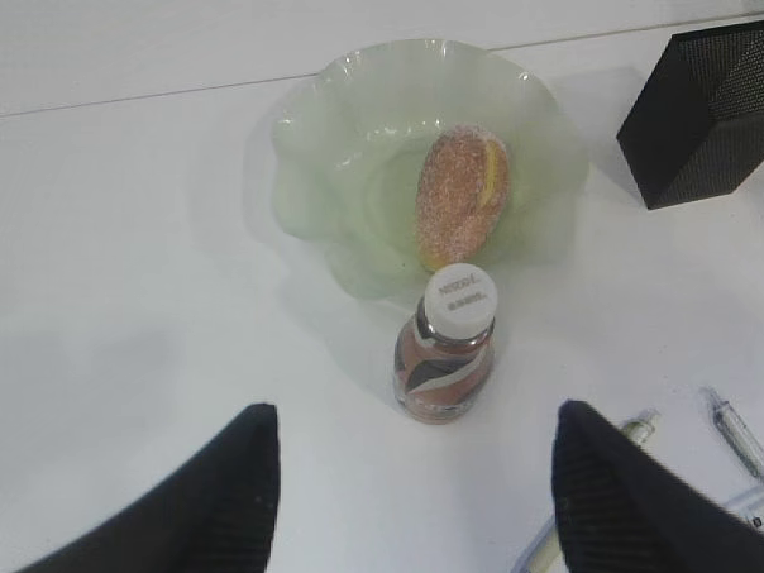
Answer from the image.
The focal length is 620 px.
[INFO] the bread located at x=462, y=195 horizontal side vs hand: Right
[INFO] gripper advance to level with the bread located at x=462, y=195: 301 mm
